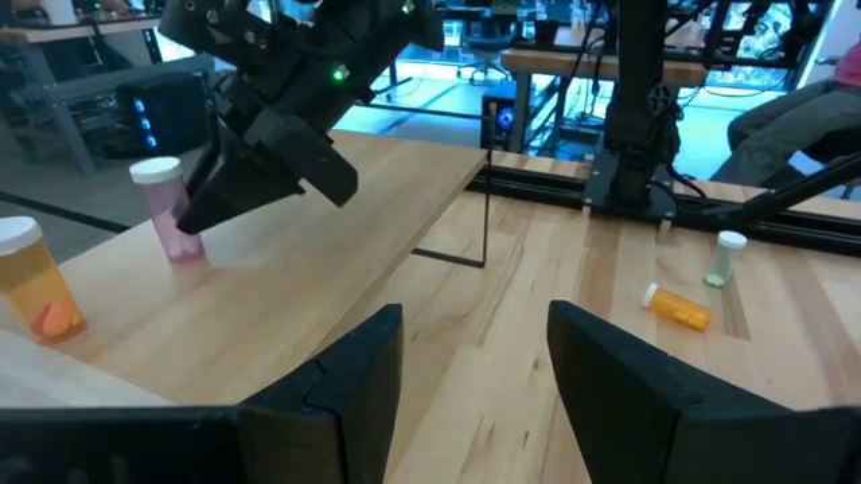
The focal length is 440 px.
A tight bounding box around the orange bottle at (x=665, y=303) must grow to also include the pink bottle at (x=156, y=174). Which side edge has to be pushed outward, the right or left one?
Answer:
left
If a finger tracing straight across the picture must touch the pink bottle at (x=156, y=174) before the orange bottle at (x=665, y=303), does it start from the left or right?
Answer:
left
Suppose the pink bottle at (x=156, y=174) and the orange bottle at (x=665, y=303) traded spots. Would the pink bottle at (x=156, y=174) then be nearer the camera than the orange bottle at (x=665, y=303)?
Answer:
no
